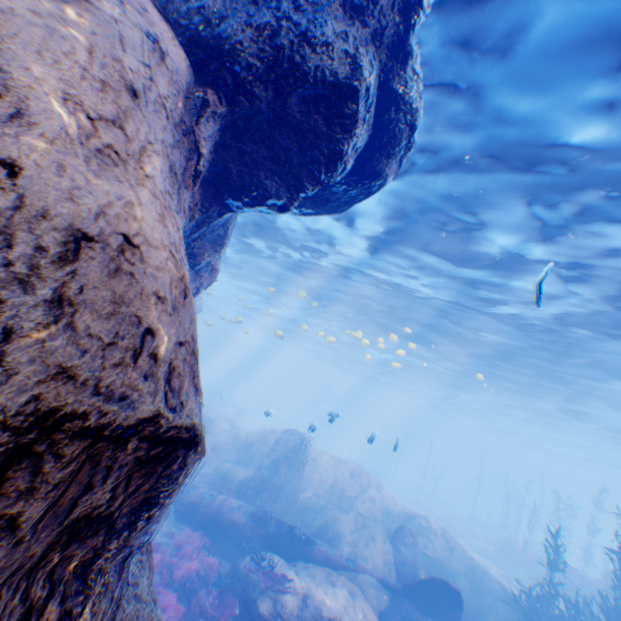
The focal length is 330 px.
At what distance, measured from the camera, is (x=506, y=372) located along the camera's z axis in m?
23.0

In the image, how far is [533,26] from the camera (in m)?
5.66

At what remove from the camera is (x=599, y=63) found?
576 centimetres

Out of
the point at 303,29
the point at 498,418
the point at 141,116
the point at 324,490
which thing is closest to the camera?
the point at 141,116

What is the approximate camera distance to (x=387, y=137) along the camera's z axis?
4934mm

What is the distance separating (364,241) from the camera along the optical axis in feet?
47.0

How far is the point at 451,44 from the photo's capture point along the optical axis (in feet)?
20.9

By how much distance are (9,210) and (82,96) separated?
88 cm

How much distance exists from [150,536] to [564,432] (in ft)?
139

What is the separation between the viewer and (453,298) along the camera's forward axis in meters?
15.9

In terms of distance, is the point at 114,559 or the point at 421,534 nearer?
the point at 114,559

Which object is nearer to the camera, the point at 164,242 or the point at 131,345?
the point at 131,345

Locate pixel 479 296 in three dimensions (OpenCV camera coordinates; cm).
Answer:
(771, -66, 1481)

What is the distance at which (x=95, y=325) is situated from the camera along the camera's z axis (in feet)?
4.80

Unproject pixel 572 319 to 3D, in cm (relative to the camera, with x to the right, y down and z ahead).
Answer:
(1100, 38, 1358)

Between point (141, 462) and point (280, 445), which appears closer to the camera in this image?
point (141, 462)

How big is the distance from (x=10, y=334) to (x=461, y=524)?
43.9 m

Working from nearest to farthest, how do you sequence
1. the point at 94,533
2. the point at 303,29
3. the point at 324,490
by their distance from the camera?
1. the point at 94,533
2. the point at 303,29
3. the point at 324,490

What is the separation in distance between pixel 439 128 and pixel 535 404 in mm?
28135

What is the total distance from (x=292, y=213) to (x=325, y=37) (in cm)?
355

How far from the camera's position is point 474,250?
11.9 meters

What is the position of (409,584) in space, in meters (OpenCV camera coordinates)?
(3.33, 9.24, 10.95)

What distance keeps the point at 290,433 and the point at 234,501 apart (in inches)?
233
